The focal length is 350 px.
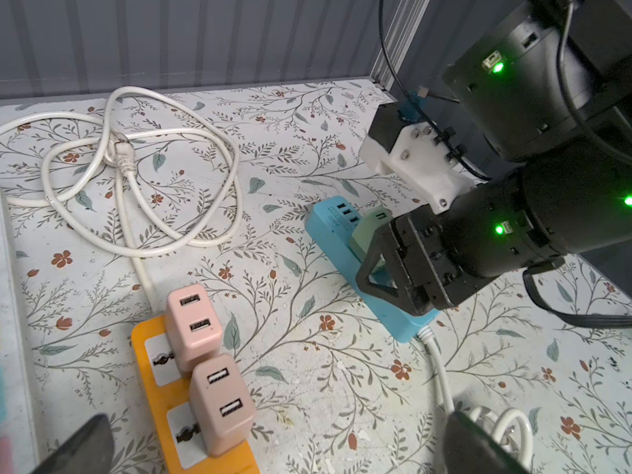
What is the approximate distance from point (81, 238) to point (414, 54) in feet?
2.245

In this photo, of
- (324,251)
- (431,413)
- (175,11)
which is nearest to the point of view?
(431,413)

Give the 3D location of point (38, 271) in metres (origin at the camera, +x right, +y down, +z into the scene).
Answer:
(-0.235, 0.027, 0.271)

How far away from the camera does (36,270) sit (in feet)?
0.886

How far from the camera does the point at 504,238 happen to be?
216mm

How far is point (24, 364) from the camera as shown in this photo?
0.204 metres

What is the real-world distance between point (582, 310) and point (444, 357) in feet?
0.751

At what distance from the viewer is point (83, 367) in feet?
0.785

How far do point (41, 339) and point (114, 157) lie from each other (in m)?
0.179

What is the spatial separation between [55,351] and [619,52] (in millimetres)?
364

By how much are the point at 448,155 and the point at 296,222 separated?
0.183m

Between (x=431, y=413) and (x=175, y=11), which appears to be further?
(x=175, y=11)

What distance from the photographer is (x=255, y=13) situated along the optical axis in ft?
1.772

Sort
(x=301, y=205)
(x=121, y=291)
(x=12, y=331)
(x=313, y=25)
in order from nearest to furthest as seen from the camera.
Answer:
(x=12, y=331)
(x=121, y=291)
(x=301, y=205)
(x=313, y=25)

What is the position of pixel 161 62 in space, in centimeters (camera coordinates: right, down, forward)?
(-23.6, -24.8, 50.2)

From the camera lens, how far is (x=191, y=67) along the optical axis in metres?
0.535

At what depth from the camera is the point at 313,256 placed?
1.248 ft

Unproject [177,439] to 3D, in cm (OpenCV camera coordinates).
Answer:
(-8.6, 11.7, 20.8)

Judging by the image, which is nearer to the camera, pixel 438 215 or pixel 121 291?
pixel 438 215

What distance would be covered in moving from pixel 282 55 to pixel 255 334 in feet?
1.659

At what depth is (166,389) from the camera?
223 mm

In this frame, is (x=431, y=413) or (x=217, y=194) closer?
(x=431, y=413)

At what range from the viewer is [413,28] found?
0.701 meters
